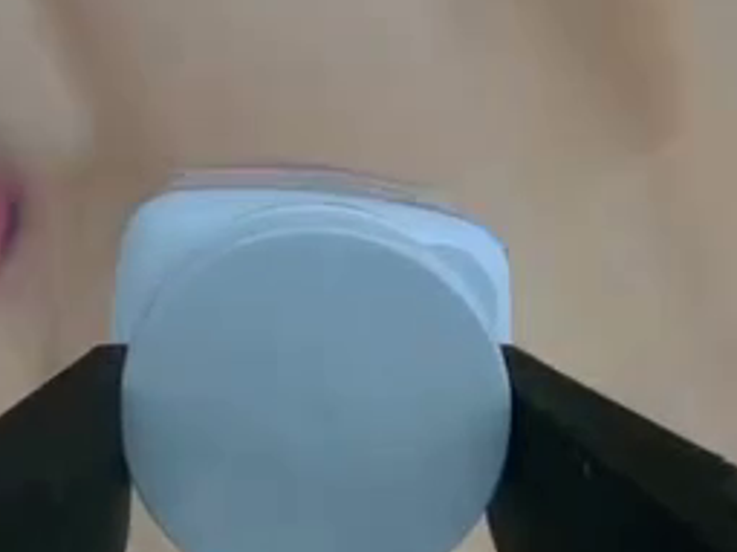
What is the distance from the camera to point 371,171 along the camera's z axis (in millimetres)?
250

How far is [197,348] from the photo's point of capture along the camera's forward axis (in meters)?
0.09

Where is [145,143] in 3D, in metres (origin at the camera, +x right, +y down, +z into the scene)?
(-0.059, -0.035, 0.242)

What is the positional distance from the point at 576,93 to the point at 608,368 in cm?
7.4

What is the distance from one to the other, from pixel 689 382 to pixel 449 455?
0.625ft

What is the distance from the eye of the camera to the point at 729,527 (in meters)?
0.07

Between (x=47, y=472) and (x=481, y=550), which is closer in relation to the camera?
(x=47, y=472)

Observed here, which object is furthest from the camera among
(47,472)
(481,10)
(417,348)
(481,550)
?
(481,550)

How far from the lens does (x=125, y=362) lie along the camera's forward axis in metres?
0.09

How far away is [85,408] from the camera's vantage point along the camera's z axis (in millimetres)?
84

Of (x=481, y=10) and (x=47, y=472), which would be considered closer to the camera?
(x=47, y=472)

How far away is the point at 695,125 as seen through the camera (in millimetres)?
254

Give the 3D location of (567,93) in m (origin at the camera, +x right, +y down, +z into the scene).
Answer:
(0.050, -0.047, 0.250)

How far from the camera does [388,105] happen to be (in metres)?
0.25

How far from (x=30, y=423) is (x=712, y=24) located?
219mm

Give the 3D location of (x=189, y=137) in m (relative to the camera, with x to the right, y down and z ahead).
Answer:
(-0.048, -0.037, 0.243)

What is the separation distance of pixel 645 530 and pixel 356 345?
0.03m

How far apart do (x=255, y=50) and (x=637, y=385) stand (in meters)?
0.14

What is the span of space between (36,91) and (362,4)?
0.09 m

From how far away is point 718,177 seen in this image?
25.8 centimetres

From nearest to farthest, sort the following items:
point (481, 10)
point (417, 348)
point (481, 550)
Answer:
point (417, 348) < point (481, 10) < point (481, 550)

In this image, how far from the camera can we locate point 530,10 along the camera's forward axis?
0.801 ft
